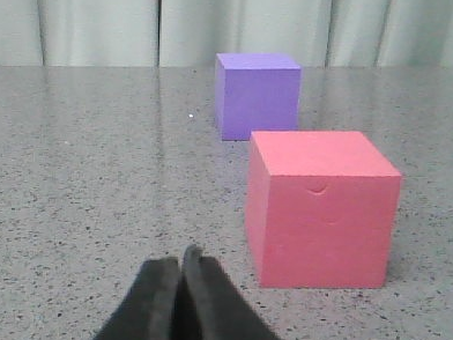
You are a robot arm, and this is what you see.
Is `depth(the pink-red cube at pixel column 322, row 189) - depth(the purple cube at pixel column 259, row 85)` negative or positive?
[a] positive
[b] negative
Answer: b
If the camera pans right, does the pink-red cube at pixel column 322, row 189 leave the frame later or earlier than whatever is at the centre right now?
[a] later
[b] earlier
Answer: a
